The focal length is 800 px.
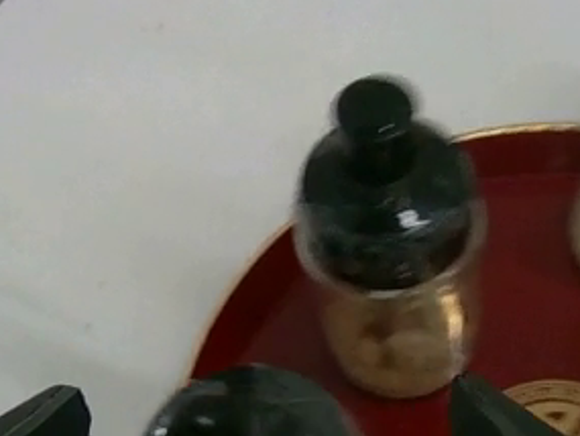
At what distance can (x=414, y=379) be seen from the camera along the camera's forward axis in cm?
31.6

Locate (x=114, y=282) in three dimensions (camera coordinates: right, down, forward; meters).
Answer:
(-0.087, 0.032, 0.397)

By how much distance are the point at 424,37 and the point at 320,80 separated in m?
0.062

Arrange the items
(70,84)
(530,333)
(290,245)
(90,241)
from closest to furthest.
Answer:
(530,333) < (290,245) < (90,241) < (70,84)

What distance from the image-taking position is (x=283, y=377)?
22.4 cm

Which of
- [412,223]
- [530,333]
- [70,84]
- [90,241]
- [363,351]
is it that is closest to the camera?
[412,223]

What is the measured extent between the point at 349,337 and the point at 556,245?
0.383 ft

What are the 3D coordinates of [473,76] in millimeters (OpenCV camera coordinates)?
(96, -73, 428)

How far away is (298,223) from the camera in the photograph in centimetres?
26.9

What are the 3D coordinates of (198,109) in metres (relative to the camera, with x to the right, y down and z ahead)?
(-0.051, -0.060, 0.454)

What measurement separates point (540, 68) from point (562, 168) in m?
0.073

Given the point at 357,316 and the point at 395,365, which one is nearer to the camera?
the point at 357,316

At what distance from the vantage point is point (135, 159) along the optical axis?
1.449 feet

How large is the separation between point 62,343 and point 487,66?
10.21 inches

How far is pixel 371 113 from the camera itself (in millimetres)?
232

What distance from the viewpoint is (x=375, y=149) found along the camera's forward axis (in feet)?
0.761

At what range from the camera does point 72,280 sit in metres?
0.403

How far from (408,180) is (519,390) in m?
0.125

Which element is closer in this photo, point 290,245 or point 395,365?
point 395,365

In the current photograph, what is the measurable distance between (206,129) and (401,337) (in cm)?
19.9

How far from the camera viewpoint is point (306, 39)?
46.8 cm

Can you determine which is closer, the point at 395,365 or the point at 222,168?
the point at 395,365

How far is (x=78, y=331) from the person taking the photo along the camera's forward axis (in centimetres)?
38.5
